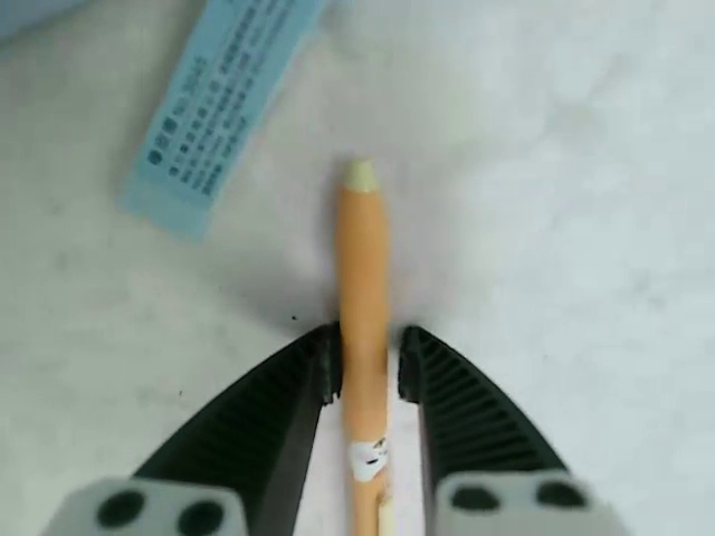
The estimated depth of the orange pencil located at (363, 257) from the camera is 11.7 centimetres.
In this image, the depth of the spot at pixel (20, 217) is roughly 11.6 centimetres.
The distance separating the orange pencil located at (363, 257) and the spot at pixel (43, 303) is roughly 8.3 centimetres.
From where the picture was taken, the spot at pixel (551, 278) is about 11.7 centimetres away.
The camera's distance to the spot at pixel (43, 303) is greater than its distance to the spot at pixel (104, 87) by 2.4 centimetres.
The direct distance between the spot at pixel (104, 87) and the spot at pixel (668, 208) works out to 12.1 centimetres.
